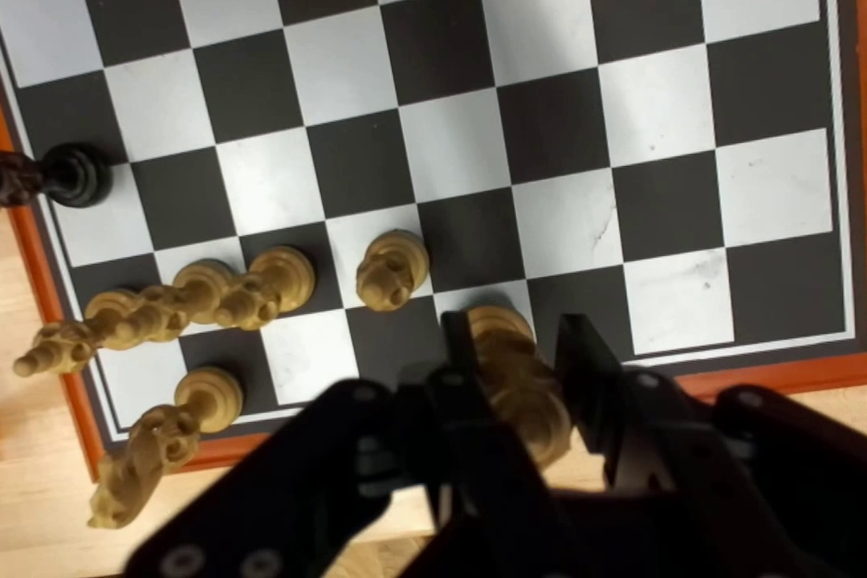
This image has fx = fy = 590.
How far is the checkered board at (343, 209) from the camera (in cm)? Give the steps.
Real span ~ 34.6 cm
Edges: (40, 222), (861, 188)
Span in pixels = sqrt((861 - 40)**2 + (222 - 188)**2) = 822 px
Depth = focal length * real span / span in pixels = 590 * 34.6 / 822 = 24.8 cm
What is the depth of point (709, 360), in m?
0.252
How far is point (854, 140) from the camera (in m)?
0.228
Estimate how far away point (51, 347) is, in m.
0.219
